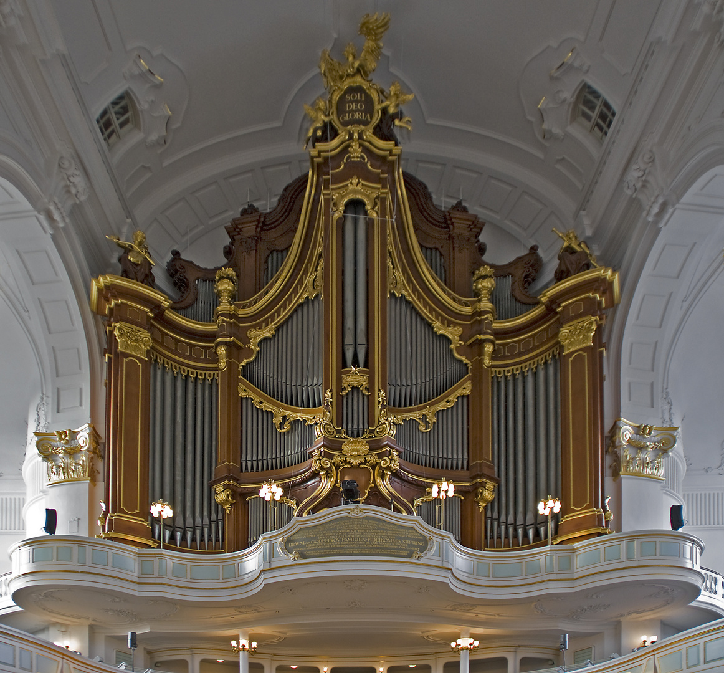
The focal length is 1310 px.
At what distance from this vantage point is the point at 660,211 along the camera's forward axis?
24078 millimetres

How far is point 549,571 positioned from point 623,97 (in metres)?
9.09

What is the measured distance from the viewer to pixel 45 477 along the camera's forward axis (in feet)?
86.4

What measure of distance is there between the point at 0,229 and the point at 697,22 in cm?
1295

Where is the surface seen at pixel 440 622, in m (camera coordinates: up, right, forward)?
(-5.09, 1.40, 23.20)

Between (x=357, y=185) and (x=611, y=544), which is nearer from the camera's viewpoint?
(x=611, y=544)

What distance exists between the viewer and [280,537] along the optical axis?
22266 mm

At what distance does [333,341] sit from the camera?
25000mm

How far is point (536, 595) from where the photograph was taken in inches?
879

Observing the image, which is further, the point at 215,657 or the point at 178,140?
the point at 178,140

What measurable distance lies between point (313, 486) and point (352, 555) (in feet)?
8.26

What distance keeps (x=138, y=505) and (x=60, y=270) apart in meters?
4.94

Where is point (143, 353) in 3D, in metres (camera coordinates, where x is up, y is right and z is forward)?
(-0.32, -4.26, 25.48)

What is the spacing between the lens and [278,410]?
25.2m

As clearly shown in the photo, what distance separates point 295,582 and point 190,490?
12.4 feet

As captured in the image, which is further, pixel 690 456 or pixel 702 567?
pixel 690 456

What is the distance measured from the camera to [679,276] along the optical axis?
25516 mm

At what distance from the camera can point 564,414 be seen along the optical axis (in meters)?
24.8

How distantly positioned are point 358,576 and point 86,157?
974 centimetres

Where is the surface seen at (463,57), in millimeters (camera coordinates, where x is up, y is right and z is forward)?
(5772, 2091, 26969)

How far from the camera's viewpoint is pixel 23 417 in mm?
28812
